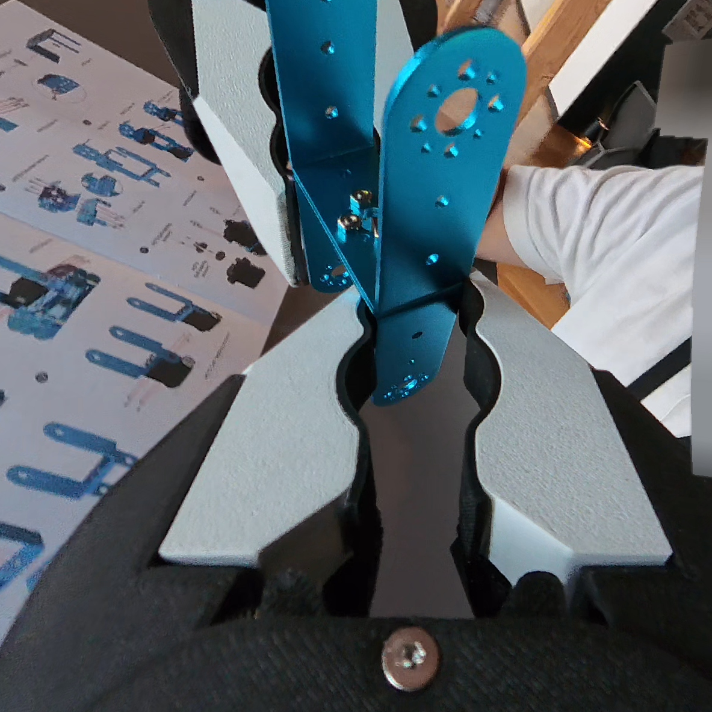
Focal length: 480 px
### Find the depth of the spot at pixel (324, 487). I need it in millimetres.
about 76 mm

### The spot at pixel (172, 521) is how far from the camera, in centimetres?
about 7.4 cm

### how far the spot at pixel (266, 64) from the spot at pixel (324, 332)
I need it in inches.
about 3.9 in

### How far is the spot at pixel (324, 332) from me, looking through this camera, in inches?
about 4.3 in

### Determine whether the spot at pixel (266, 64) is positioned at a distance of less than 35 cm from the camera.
yes

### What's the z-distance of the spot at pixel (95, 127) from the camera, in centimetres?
about 38.7 cm

